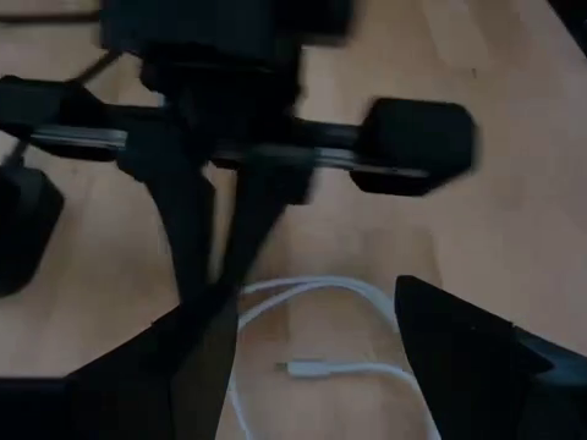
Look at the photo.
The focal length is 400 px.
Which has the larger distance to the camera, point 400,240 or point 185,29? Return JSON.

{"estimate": "point 400,240"}

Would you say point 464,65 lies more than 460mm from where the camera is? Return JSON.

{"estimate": false}

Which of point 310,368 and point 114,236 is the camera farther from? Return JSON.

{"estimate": "point 114,236"}

